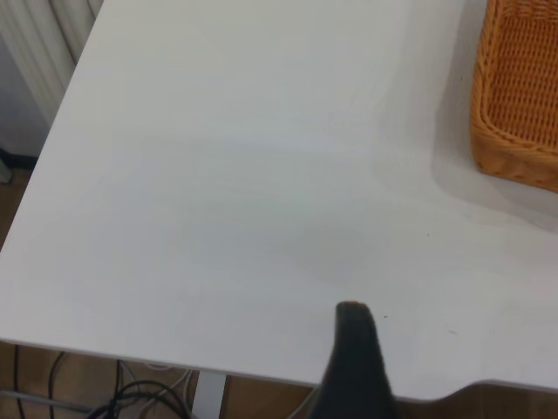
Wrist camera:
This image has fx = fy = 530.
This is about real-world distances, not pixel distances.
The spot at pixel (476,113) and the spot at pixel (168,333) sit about 336 mm from each other.
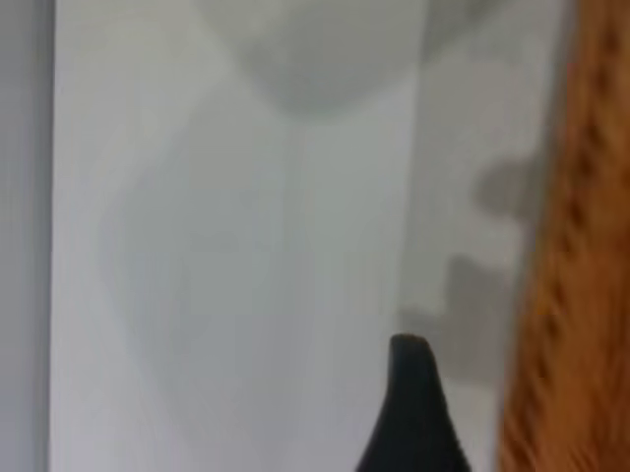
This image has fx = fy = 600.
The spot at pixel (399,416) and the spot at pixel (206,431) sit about 267 mm from each other.
